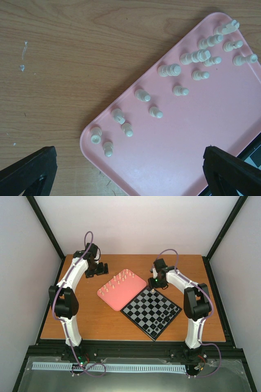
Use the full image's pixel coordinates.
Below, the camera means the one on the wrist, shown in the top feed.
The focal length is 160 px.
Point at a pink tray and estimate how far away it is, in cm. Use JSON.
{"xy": [195, 134], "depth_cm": 27.2}
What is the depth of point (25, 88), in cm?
21.6
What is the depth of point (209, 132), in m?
0.28
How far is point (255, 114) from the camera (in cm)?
29.0
